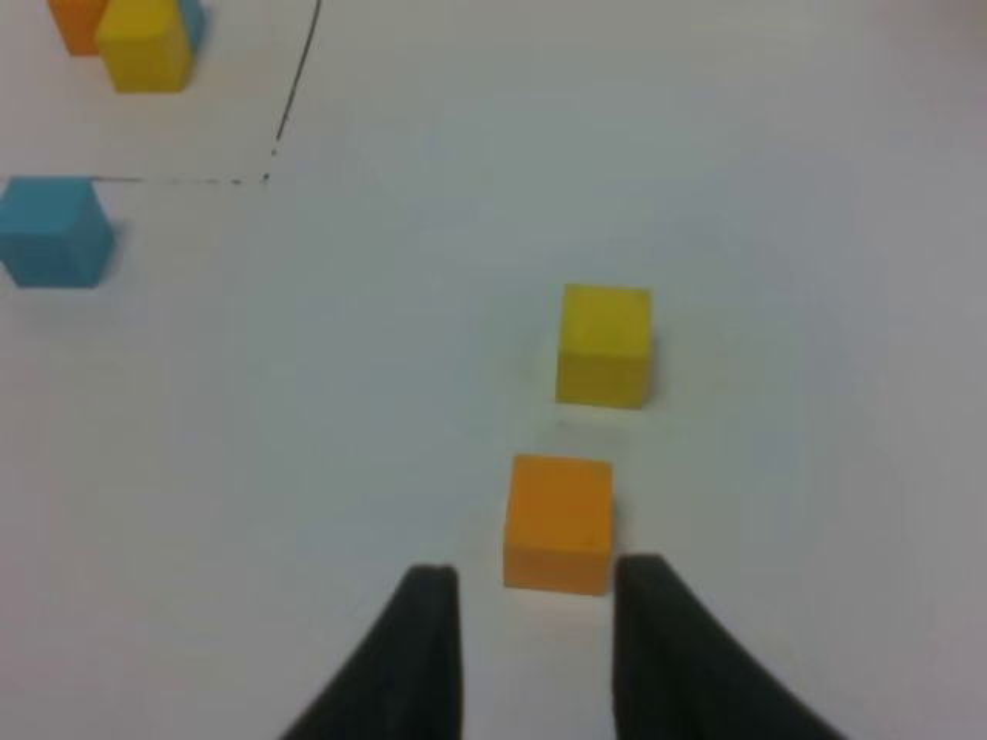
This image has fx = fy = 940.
Prompt: Quick one: fingertip distance to the loose yellow cube?
1) 11.8 inches 2) 5.7 inches
Response: 1)

